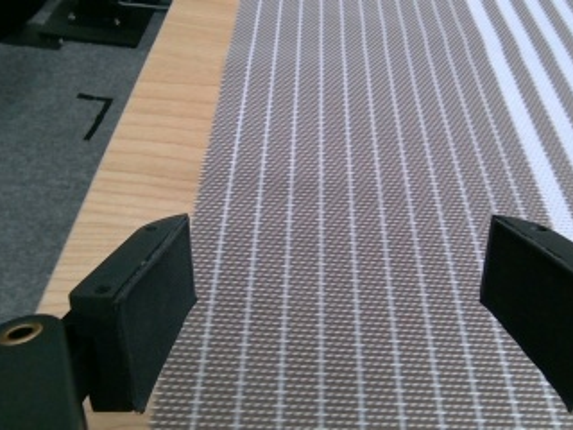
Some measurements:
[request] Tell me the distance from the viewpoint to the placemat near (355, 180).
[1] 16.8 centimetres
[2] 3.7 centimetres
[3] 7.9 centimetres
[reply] 1
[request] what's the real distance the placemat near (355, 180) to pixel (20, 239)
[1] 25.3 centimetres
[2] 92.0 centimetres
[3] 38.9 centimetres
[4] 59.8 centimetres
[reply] 2
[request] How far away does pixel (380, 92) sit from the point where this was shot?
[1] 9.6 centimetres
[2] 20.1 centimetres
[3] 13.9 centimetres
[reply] 2
